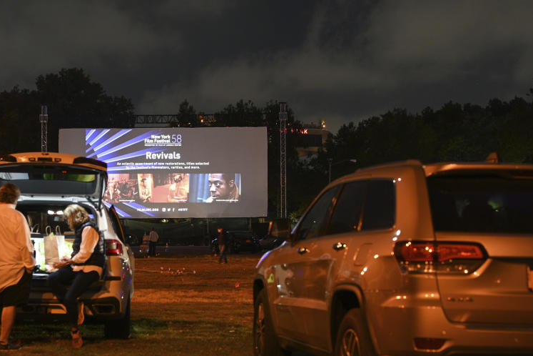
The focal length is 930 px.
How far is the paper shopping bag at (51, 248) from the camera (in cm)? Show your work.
Opposite edges: (47, 235), (52, 265)
Physical size: about 34.0 cm
Size in the image = sqrt((52 - 47)^2 + (265 - 235)^2) = 30 px
Depth = focal length * physical size / size in the image = 930 * 34.0 / 30 = 1054.0 cm
